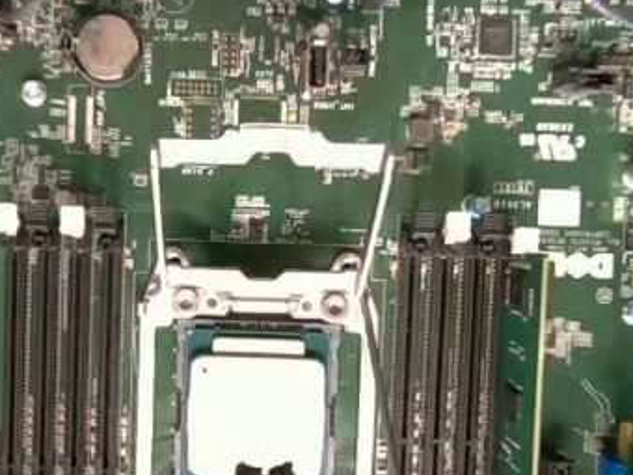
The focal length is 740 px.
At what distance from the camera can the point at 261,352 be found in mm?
233

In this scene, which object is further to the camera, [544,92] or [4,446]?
[544,92]

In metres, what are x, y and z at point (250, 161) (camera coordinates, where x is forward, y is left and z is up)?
(0.233, 0.021, 0.024)

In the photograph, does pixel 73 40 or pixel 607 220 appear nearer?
pixel 73 40

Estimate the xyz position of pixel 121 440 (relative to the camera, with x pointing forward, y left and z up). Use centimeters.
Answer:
(23.4, 6.3, -6.6)

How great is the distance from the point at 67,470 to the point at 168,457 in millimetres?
32

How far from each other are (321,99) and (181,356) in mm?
94

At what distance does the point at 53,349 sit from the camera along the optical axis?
0.743ft

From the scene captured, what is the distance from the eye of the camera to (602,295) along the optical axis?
0.251m

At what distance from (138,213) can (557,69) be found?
5.59 inches

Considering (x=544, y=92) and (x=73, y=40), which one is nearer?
(x=73, y=40)

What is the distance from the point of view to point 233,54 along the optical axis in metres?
0.235

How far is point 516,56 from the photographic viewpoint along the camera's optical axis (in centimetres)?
24.6

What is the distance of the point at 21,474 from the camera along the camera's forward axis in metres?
0.229

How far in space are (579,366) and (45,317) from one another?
17.4 cm

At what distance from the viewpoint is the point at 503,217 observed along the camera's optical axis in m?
0.231

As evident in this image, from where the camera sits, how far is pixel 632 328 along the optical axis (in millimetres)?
253

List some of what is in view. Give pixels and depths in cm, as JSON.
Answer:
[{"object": "motherboard", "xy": [244, 27], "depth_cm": 23.6}]
